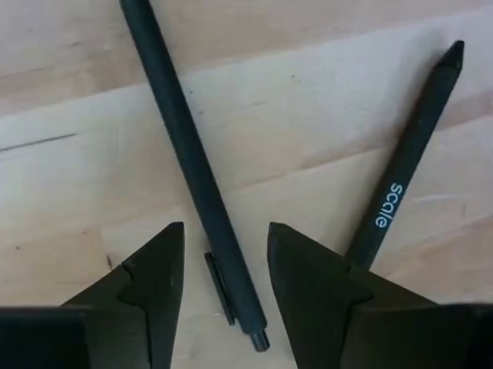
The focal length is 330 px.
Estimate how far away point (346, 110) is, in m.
0.131
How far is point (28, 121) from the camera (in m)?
0.110
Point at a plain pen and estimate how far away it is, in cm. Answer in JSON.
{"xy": [188, 168], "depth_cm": 11.5}
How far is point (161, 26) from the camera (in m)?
0.116
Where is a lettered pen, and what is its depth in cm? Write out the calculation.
Location: (403, 176)
Edge pixels: (395, 146), (420, 158)
Size in pixels = √((420 − 395)² + (158 − 146)²) = 28 px
True size ≈ 1.0 cm
Distance from the camera = focal length × true size ÷ size in pixels = 330 × 1.0 ÷ 28 = 11.8 cm
